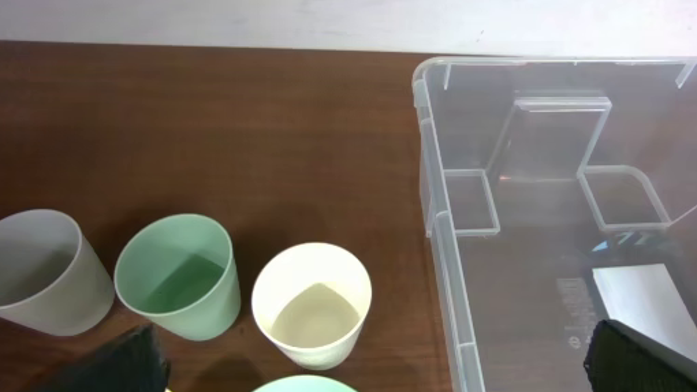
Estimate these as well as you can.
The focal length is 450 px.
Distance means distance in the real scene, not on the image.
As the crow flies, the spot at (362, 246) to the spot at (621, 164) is 0.29 m.
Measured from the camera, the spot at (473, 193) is 0.45 m away.
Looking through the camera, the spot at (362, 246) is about 0.41 m away.
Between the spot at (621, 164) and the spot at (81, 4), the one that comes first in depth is the spot at (621, 164).
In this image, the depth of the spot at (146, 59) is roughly 0.59 m.
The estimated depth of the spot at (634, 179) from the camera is 0.45 m.
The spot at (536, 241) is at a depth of 0.41 m.
